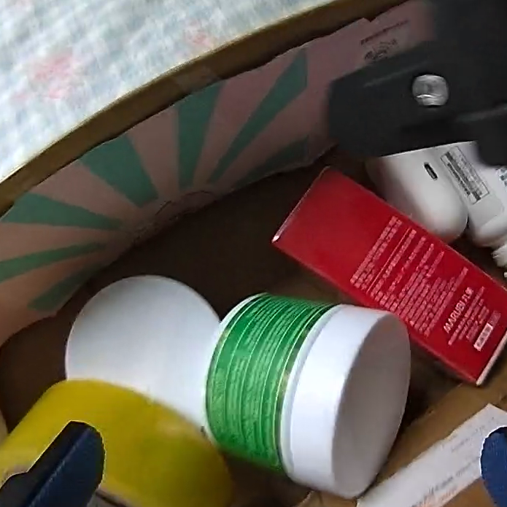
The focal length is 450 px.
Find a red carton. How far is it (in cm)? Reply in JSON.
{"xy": [404, 271], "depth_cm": 17.6}
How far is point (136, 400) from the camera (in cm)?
15.3
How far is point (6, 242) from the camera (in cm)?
13.8
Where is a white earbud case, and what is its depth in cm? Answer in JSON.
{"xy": [419, 183], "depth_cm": 18.0}
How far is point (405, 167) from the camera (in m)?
0.181
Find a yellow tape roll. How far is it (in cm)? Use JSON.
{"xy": [120, 467], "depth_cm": 12.8}
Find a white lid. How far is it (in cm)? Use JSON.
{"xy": [302, 395], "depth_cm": 13.5}
